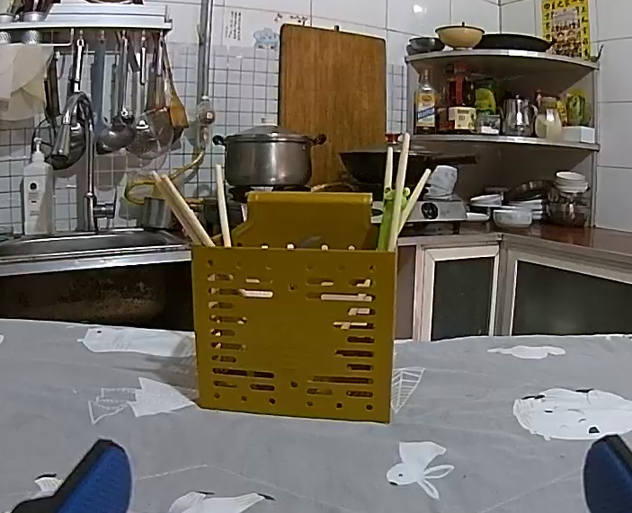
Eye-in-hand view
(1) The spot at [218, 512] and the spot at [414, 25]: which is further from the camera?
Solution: spot at [414, 25]
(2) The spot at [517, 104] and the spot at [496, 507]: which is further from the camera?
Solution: spot at [517, 104]
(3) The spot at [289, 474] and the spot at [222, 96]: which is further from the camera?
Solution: spot at [222, 96]
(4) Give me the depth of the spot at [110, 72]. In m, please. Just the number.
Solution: 1.5
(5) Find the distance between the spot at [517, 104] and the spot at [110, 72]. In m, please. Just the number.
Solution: 1.4
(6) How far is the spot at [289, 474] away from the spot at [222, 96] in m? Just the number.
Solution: 1.6
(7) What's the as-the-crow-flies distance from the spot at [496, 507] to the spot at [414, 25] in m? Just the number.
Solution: 2.1
